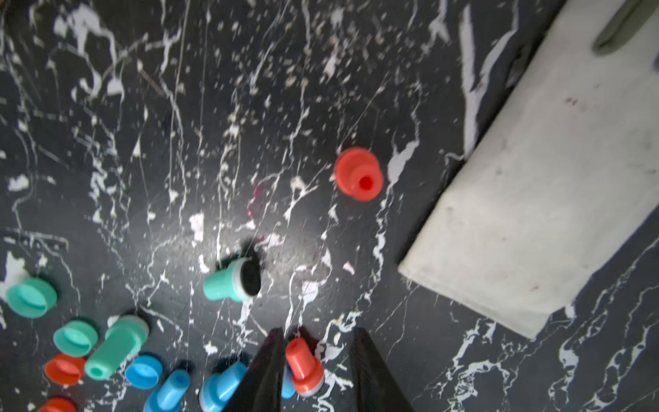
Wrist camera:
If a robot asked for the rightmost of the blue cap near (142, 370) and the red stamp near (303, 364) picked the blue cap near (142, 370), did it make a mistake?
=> yes
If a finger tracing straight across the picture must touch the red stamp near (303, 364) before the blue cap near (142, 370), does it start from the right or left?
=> right
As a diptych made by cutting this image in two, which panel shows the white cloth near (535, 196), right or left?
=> right
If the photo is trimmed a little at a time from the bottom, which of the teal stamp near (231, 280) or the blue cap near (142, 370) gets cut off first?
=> the blue cap
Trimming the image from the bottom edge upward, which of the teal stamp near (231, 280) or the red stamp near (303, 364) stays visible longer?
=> the teal stamp
